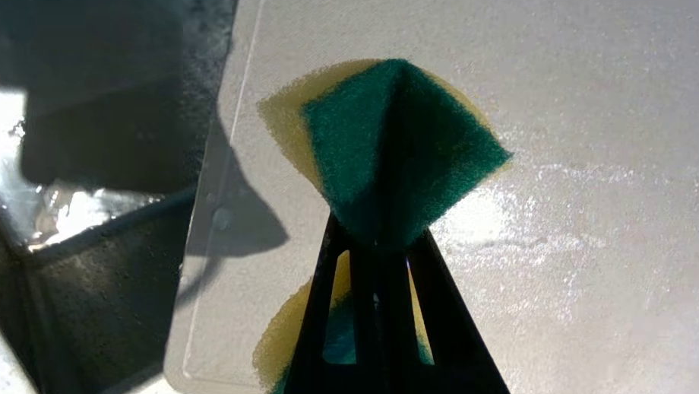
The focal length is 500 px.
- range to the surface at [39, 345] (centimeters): 29
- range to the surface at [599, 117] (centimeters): 23
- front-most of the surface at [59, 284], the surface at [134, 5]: surface at [59, 284]
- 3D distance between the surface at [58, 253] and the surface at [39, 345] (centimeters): 13
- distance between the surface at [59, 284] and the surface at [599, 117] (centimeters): 37
